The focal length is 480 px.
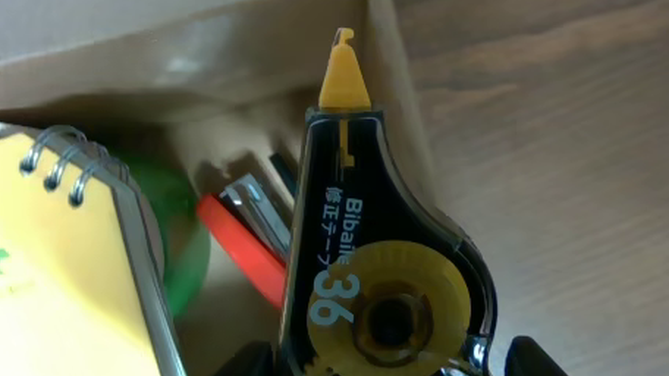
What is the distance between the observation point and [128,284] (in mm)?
121

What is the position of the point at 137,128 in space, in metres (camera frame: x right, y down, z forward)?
(-0.083, -0.025, 0.212)

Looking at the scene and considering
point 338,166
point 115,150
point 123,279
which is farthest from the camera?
point 115,150

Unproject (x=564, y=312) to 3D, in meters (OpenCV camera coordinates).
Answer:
(0.108, 0.058, 0.214)

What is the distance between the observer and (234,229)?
0.205 meters

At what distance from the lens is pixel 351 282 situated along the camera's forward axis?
3.06 inches

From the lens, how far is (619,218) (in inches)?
8.35

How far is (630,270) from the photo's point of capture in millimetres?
212

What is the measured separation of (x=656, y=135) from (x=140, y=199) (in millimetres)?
220

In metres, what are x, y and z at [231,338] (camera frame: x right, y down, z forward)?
(-0.046, 0.068, 0.219)

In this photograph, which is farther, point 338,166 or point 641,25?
point 641,25

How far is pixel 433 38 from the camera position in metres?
0.215

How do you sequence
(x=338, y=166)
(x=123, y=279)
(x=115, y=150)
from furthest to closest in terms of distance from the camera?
(x=115, y=150) → (x=123, y=279) → (x=338, y=166)

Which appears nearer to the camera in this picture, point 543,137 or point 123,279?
point 123,279

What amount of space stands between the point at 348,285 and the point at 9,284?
0.100 meters

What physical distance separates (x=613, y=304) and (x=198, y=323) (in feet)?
0.635

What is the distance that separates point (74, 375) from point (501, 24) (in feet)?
0.680

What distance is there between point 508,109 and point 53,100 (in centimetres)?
17.6

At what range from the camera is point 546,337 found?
0.214 meters

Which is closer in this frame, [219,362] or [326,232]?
[326,232]

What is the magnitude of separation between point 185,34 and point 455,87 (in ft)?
0.417

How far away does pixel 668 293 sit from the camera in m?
0.211

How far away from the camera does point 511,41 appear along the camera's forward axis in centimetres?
21.4
